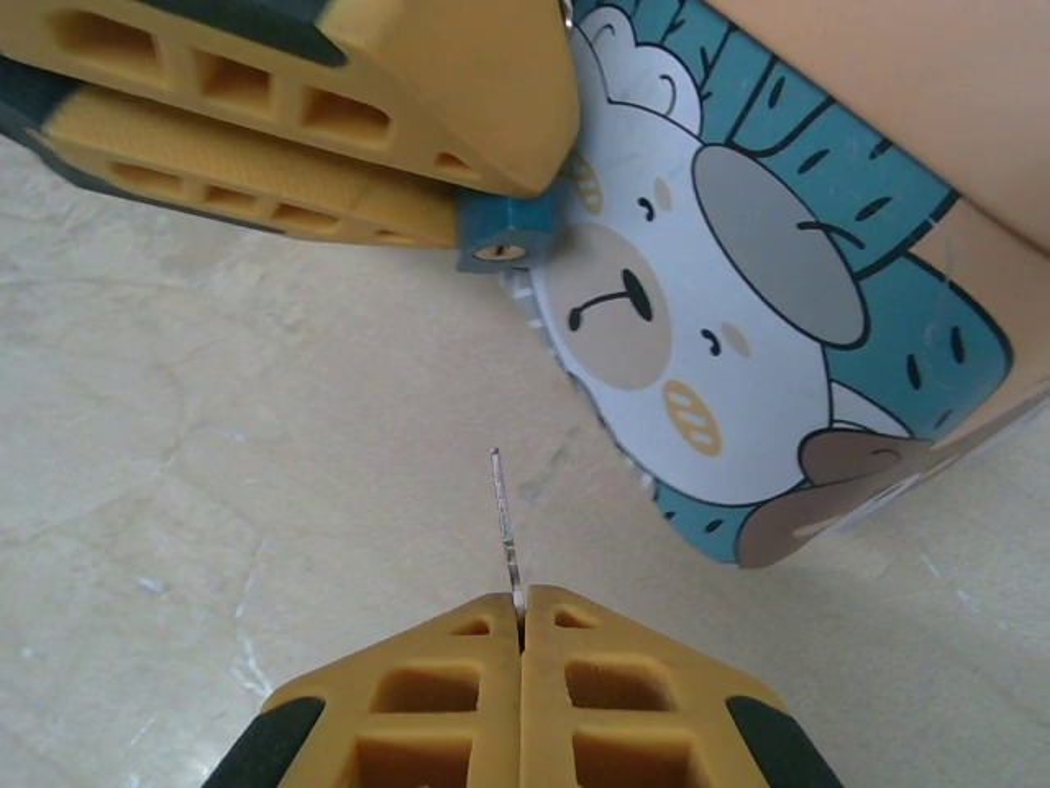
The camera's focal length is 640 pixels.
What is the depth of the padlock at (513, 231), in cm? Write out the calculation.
Actual size ≈ 1.5 cm
Endpoints: (458, 231), (552, 231)
Size in the image = 552 - 458 = 94 px
Distance from the camera = focal length * actual size / size in the image = 640 * 1.5 / 94 = 10.2 cm
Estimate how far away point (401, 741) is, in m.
0.060
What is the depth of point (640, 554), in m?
0.163
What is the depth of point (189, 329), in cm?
22.1
